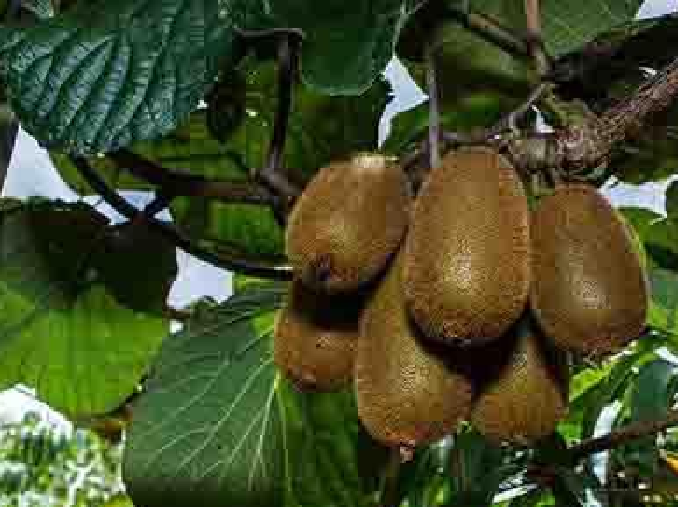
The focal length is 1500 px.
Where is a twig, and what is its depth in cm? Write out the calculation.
Pixel: (173, 230)
Opposite edges: (71, 162), (287, 279)
Span in the image = √((287 - 71)² + (279 - 162)²) = 246 px
True span ≈ 9.8 cm
Depth = focal length · true span / span in the image = 1500 · 9.8 / 246 = 59.8 cm
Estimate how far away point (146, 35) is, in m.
0.469
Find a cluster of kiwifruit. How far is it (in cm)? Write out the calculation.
Pixel: (454, 295)
Opposite edges: (288, 295), (647, 299)
Span in the image = √((647 - 288)² + (299 - 295)²) = 359 px
True span ≈ 11.3 cm
Depth = focal length · true span / span in the image = 1500 · 11.3 / 359 = 47.2 cm
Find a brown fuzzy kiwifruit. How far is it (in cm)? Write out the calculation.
Pixel: (469, 249)
Opposite edges: (459, 344), (478, 148)
Span in the image = √((478 - 459)² + (344 - 148)²) = 197 px
True span ≈ 6.0 cm
Depth = focal length · true span / span in the image = 1500 · 6.0 / 197 = 45.7 cm
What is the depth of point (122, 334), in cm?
68.4
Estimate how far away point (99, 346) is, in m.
0.690
